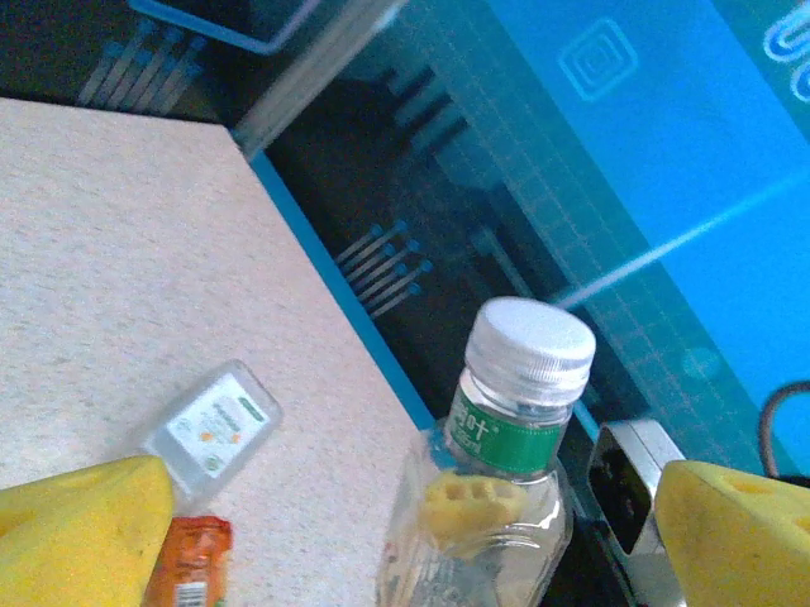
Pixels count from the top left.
[request] What distance along the pointing axis separates the jaws from the cap near (529, 350) in centimetres? Leave out the unit.
[reply] 6.6
[request] how much to nudge the hand left or right for the cap near (529, 350)
I need it in centimetres. Leave out the unit. Use signs: + is right.
[reply] 3.7
